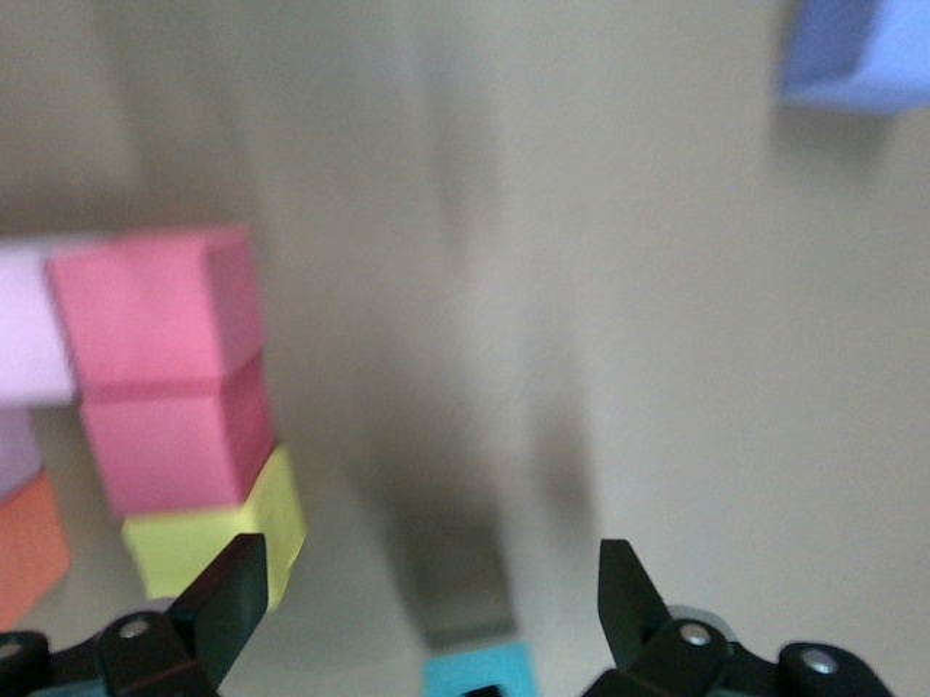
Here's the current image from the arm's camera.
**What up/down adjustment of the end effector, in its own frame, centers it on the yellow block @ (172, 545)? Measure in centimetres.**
down: 3.6 centimetres

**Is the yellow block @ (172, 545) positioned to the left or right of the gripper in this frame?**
left

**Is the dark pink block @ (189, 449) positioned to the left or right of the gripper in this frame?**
left

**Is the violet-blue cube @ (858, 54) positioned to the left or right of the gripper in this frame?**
right

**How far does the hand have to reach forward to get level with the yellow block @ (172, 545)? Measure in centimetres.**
about 9.7 centimetres

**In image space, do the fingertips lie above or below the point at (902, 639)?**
above

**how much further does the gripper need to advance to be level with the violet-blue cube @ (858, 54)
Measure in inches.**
about 2.7 inches

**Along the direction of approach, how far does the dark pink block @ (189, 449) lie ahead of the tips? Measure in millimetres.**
about 86 millimetres

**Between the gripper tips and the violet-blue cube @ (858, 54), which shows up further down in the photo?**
the gripper tips

